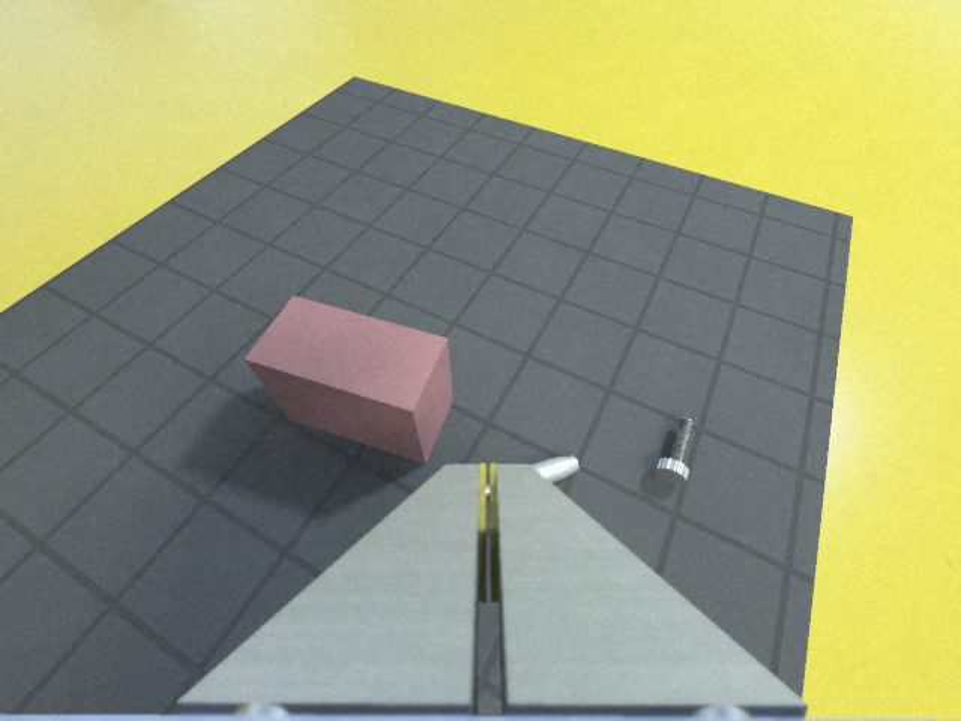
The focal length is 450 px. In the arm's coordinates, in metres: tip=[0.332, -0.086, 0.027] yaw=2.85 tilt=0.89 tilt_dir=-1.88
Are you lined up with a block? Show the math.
Block: at (356, 376)
Where the gripper would land if it went straight down: (483, 568)
Gap right in the image ≈ -0.043 m
Gap up in the image ≈ 0.053 m
Image right, in the arm's axes = (cos(yaw), sin(yaw)) = (cos(2.85), sin(2.85)) = (-0.958, 0.287)
Image up, in the arm's axes = (-sin(yaw), cos(yaw)) = (-0.287, -0.958)
Move = gap right × image right + gap up × image up = -0.043 × (-0.958, 0.287) + 0.053 × (-0.287, -0.958) = (0.026, -0.063) m
Target = tip + move = (0.332, -0.086) + (0.026, -0.063) = (0.358, -0.149) m
Length of the move = √(0.026² + (-0.063)²) = 0.068 m
Lined up (within 0.02 m)? 0.068 ≥ 0.02, so no
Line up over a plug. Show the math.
Plug: at (554, 469)
Where the gripper would land if it went straight down: (483, 568)
Gap right in the image ≈ 0.027 m
Gap up in the image ≈ 0.034 m
Image right, in the arm's axes = (cos(yaw), sin(yaw)) = (cos(2.85), sin(2.85)) = (-0.958, 0.287)
Image up, in the arm's axes = (-sin(yaw), cos(yaw)) = (-0.287, -0.958)
Move = gap right × image right + gap up × image up = 0.027 × (-0.958, 0.287) + 0.034 × (-0.287, -0.958) = (-0.036, -0.025) m
Target = tip + move = (0.332, -0.086) + (-0.036, -0.025) = (0.296, -0.111) m
Length of the move = √((-0.036)² + (-0.025)²) = 0.044 m
Already lined up (within 0.02 m)? 0.044 ≥ 0.02, so no
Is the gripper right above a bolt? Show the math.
Bolt: at (673, 464)
Where the gripper would land if it went straight down: (483, 568)
Gap right in the image ≈ 0.072 m
Gap up in the image ≈ 0.035 m
Image right, in the arm's axes = (cos(yaw), sin(yaw)) = (cos(2.85), sin(2.85)) = (-0.958, 0.287)
Image up, in the arm's axes = (-sin(yaw), cos(yaw)) = (-0.287, -0.958)
Move = gap right × image right + gap up × image up = 0.072 × (-0.958, 0.287) + 0.035 × (-0.287, -0.958) = (-0.079, -0.013) m
Target = tip + move = (0.332, -0.086) + (-0.079, -0.013) = (0.253, -0.099) m
Length of the move = √((-0.079)² + (-0.013)²) = 0.080 m
Lined up (within 0.02 m)? 0.080 ≥ 0.02, so no
